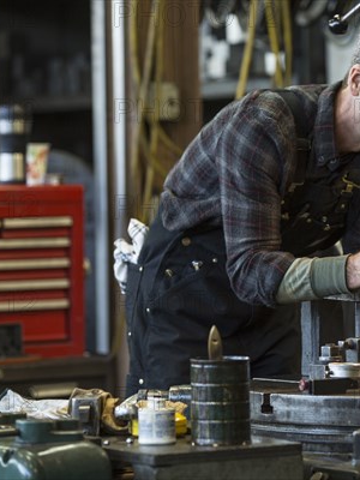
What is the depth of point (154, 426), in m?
3.17
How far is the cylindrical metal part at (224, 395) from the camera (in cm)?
315.0
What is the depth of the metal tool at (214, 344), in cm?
317.4
